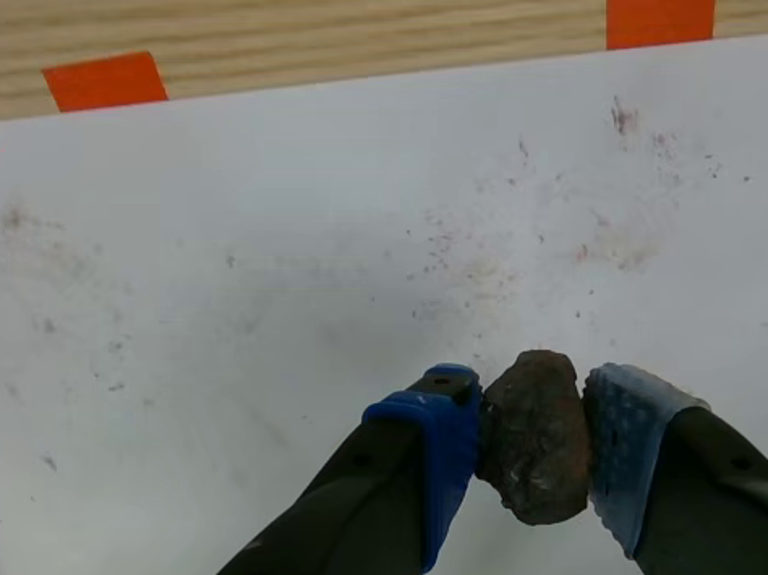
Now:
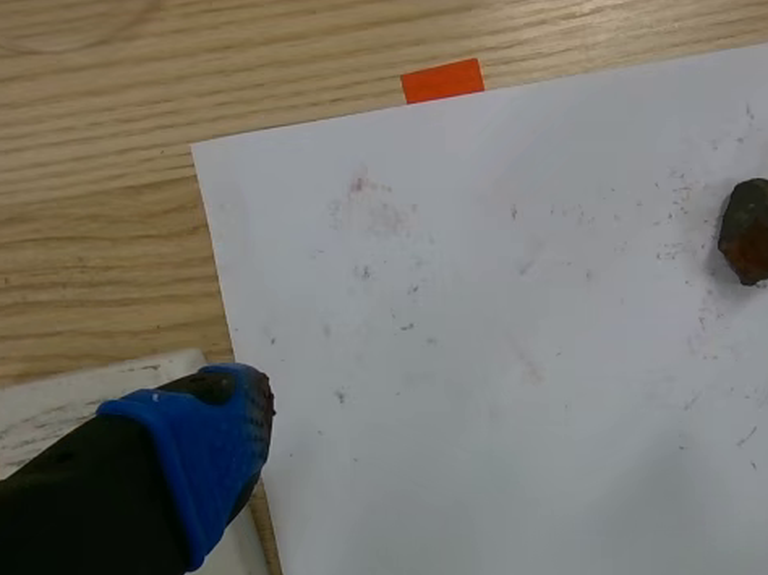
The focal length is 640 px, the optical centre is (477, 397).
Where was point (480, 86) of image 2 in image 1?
[161, 93]
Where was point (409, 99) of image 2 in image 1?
[61, 106]
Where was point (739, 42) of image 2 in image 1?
[512, 53]
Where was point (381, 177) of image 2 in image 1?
[44, 209]
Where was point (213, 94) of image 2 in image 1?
out of view
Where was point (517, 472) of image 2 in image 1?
hidden
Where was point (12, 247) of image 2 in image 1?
out of view
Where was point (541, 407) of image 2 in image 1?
[289, 471]
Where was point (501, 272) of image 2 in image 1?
[223, 330]
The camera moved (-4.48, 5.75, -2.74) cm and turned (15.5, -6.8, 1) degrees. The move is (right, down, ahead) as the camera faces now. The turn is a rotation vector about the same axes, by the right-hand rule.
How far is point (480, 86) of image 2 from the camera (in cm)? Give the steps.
Match in image 1: (161, 93)
Lens distortion: small
With the camera's turn undone = (161, 93) rotated by (-15.5, 6.8, -1) degrees = (268, 298)
Parallax in x = 268 − 480 = -212 px
Pixels from centre = 268 − 477 = -209 px
Depth = (focal length × move right − pixels from centre × move ahead) / parallax = (640 × (-4.48) − (-209) × (-2.74)) / (-212) = (-2867.2 − 572.66) / (-212) = -3439.86 / (-212) = 16.2 cm
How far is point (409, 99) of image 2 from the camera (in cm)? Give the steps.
Match in image 1: (61, 106)
Lens distortion: small
With the camera's turn undone = (61, 106) rotated by (-15.5, 6.8, -1) degrees = (185, 313)
Parallax in x = 185 − 409 = -224 px
Pixels from centre = 185 − 477 = -292 px
Depth = (focal length × move right − pixels from centre × move ahead) / parallax = (640 × (-4.48) − (-292) × (-2.74)) / (-224) = (-2867.2 − 800.08) / (-224) = -3667.28 / (-224) = 16.4 cm
